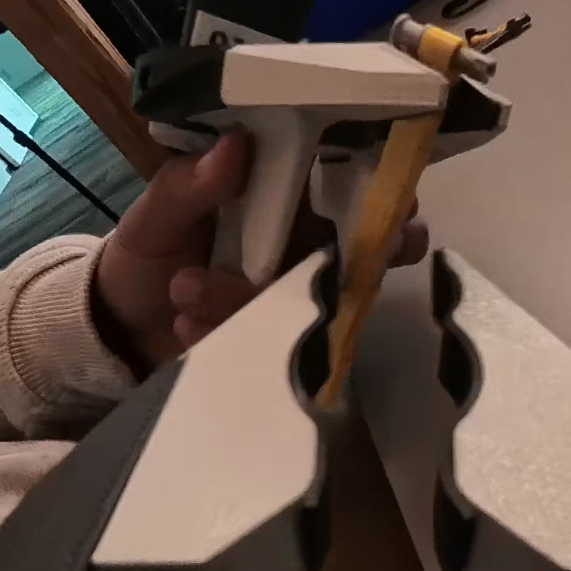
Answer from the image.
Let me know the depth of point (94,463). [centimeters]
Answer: 8.1 centimeters
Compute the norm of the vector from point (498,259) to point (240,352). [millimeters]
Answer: 161 millimeters
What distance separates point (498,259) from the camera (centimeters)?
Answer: 22.3 centimeters
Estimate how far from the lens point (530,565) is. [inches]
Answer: 2.4 inches
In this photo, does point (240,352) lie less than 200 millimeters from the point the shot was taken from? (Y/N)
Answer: Y
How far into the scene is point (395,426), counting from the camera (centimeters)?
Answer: 19.6 centimeters
